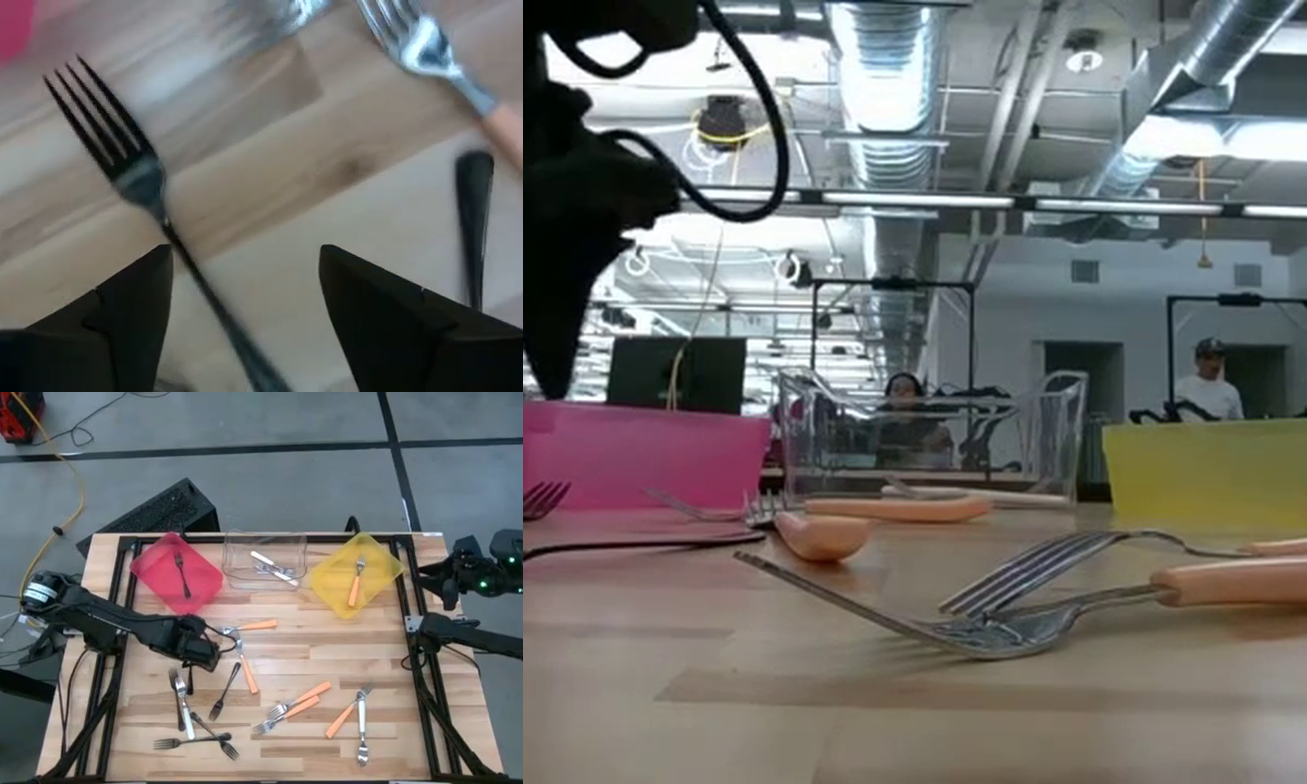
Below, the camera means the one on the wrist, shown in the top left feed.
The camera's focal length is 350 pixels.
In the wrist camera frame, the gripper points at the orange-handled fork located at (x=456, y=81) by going up.
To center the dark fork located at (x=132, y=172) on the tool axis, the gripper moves 0.048 m left and 0.011 m up.
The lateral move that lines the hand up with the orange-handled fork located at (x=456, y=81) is 0.100 m right.
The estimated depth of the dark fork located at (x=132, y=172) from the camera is 0.164 m.
